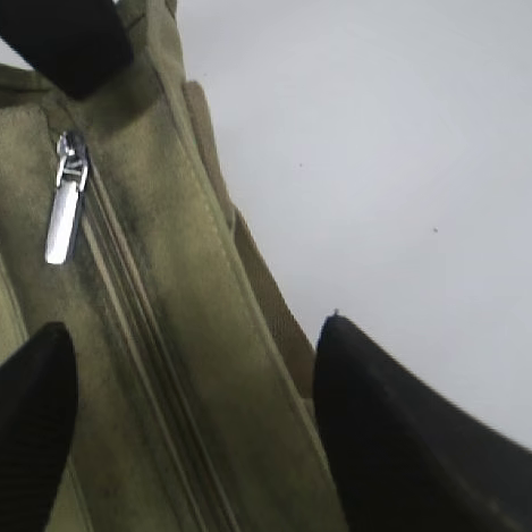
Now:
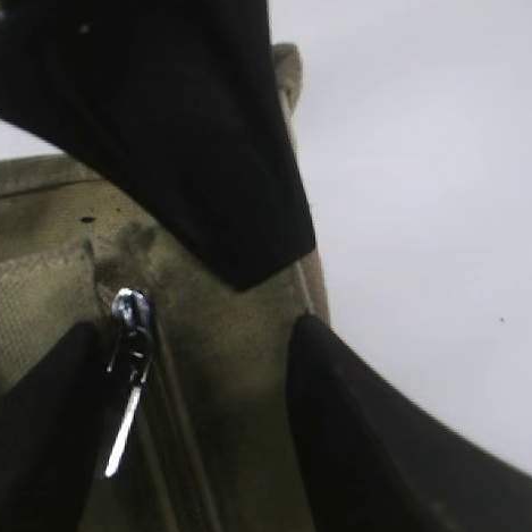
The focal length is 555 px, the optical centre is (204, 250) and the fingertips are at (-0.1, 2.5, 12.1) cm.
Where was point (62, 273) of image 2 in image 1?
[26, 121]
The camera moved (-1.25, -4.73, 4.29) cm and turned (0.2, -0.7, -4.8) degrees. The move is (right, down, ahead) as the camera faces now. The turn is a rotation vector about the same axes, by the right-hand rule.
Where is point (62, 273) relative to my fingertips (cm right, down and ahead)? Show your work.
Match in image 1: (26, 121)
Lens distortion: small
With the camera's turn undone = (26, 121) rotated by (-0.2, 0.7, 4.8) degrees = (45, 109)
Parallax in y = 109 - 273 = -164 px
Pixels from centre = 109 - 250 = -141 px
Depth = (focal length · move down - pixels from centre · move ahead) / parallax = (555 · (-4.73) - (-141) · 4.29) / (-164) = (-2625.15 - (-604.89)) / (-164) = -2020.26 / (-164) = 12.3 cm
Right of the camera = (x - centre x) · depth / focal length = (62 - 204) · 12.3 / 555 = -3.1 cm
Down from the camera = (y - centre y) · depth / focal length = (273 - 250) · 12.3 / 555 = 0.5 cm
From the fingertips = (right, down, depth) - fingertips = (-3.1, 0.5, 12.3) - (-0.1, 2.5, 12.1) = (-3.0, -2.0, 0.2) cm
Between the fingers? maybe
